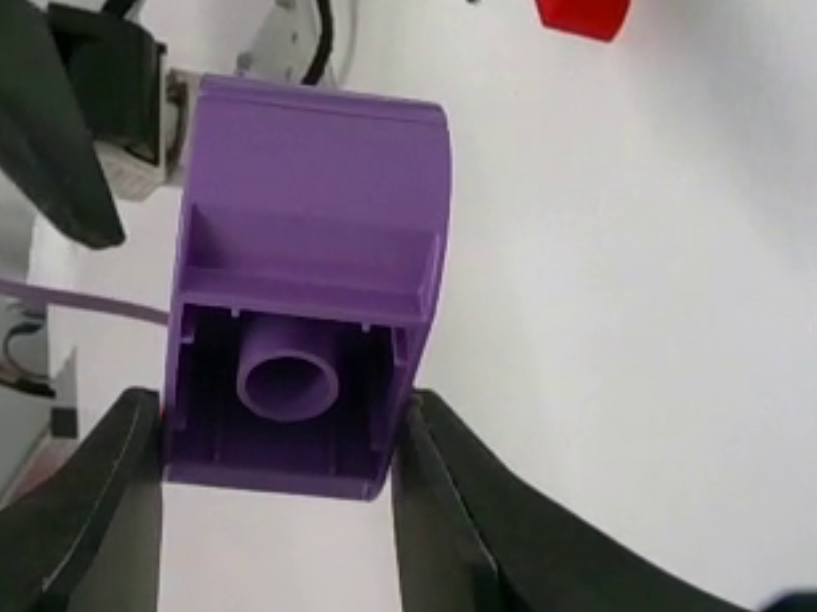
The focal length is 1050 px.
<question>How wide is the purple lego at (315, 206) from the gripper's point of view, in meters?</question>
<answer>0.031</answer>
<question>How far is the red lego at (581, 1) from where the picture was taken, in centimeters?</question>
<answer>37.4</answer>
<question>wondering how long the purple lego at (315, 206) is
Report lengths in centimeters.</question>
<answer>5.5</answer>
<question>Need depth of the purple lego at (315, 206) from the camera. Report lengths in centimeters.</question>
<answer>12.4</answer>
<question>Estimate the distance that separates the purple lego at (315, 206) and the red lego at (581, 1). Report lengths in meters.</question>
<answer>0.282</answer>
